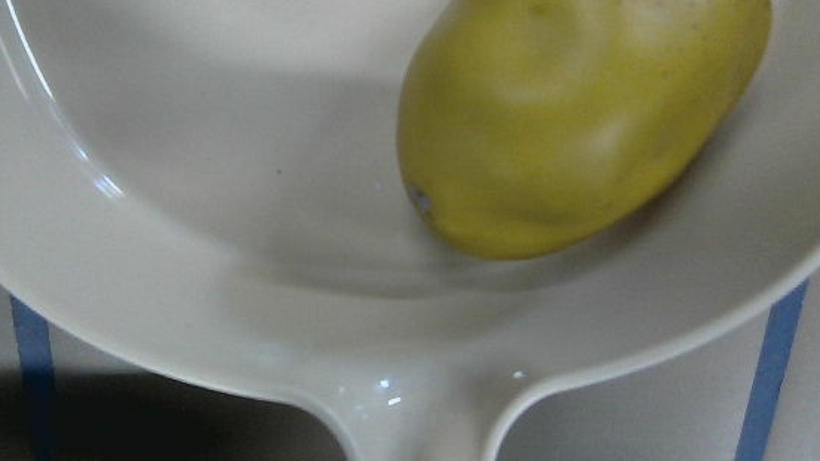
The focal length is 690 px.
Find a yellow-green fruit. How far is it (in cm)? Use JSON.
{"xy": [577, 74], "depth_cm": 14.0}
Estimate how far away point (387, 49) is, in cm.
18.5
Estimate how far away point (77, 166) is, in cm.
18.6
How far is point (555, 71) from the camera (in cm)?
14.1
